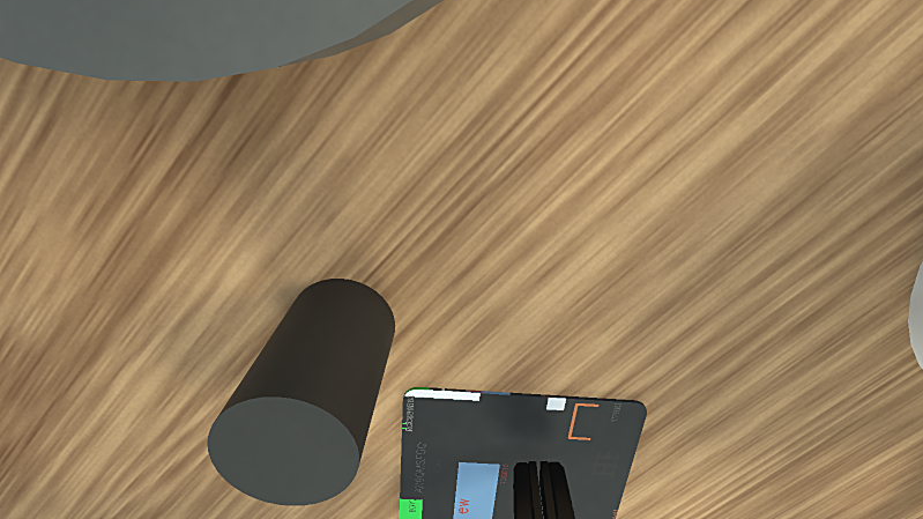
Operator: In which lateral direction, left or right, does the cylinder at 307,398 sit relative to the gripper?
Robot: Left
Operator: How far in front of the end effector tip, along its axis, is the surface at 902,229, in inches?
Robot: 0.2 inches
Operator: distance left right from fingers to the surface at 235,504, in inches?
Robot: Left 2.9 inches
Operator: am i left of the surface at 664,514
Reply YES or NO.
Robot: YES
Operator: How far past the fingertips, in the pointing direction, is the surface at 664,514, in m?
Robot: 0.007 meters
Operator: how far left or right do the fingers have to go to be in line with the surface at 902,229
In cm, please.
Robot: Right 6.7 centimeters
